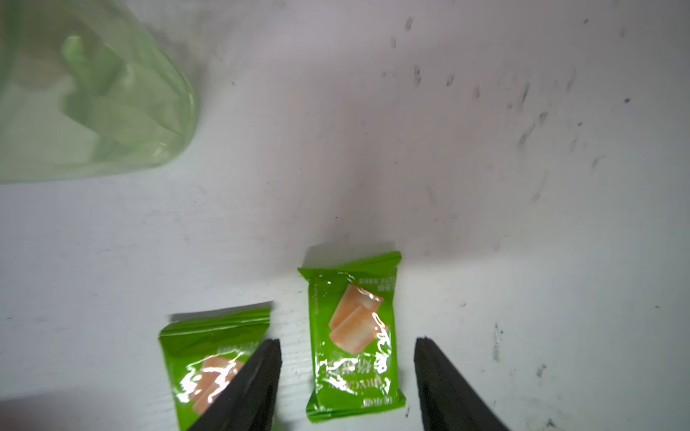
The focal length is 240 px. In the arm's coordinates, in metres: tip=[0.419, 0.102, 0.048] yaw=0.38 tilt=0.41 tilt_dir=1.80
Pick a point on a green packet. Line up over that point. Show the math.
Green packet: pixel (352, 320)
Where the gripper would land: (343, 320)
Gap right in the image ≈ 0.004 m
Gap up in the image ≈ -0.001 m
Image right, in the arm's axes = (cos(yaw), sin(yaw)) = (cos(0.38), sin(0.38)) = (0.929, 0.371)
Image up, in the arm's axes = (-sin(yaw), cos(yaw)) = (-0.371, 0.929)
Move = gap right · image right + gap up · image up = 0.004 · (0.929, 0.371) + (-0.001) · (-0.371, 0.929) = (0.004, 0.001) m
Target = tip + move = (0.419, 0.102) + (0.004, 0.001) = (0.423, 0.103) m
Length of the move = √(0.004² + 0.001²) = 0.004 m
Lined up before the move (within 0.02 m)? 0.004 < 0.02, so yes
